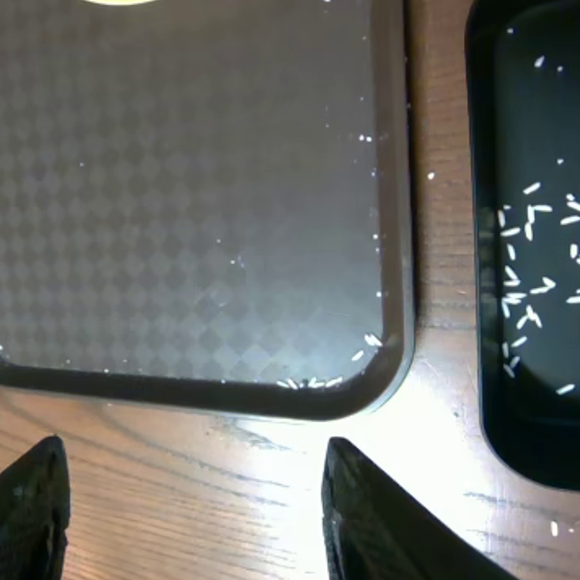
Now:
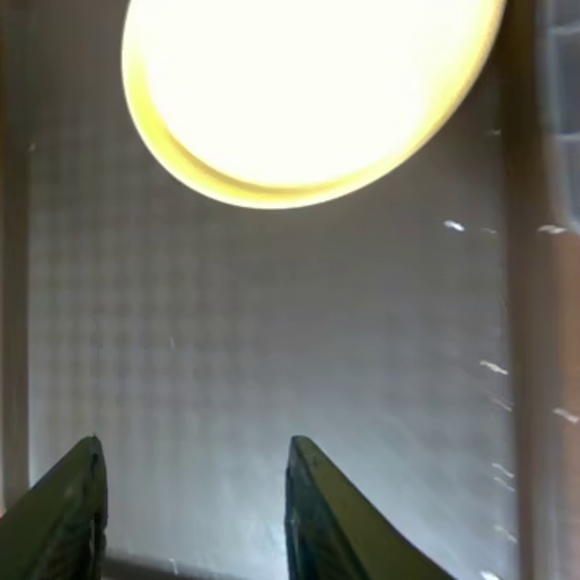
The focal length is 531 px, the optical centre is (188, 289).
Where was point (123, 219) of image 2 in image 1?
[25, 47]
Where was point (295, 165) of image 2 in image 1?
out of view
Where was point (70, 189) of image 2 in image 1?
out of view
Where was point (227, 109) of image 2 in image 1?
out of view
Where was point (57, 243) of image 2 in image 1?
out of view
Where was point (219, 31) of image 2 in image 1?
out of view
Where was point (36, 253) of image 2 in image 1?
out of view
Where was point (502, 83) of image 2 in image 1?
out of view
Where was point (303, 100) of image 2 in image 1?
out of view
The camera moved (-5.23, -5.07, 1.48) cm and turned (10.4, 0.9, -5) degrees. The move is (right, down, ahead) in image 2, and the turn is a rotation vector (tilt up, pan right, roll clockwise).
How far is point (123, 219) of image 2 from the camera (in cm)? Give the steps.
In image 1: (25, 47)
Lens distortion: small
Without the rotation = (25, 47) rotated by (-10.4, -0.9, 5) degrees = (43, 142)
Disparity in x = 43 - 123 = -80 px
Pixels from centre = 43 - 188 = -145 px
Depth = (focal length · move right - pixels from centre · move ahead) / disparity = (531 · (-5.23) - (-145) · 1.48) / (-80) = (-2777.13 - (-214.6)) / (-80) = -2562.53 / (-80) = 32.0 cm
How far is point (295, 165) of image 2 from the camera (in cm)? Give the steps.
In image 1: out of view, so can't triangulate
Estimated depth ≈ 26.5 cm
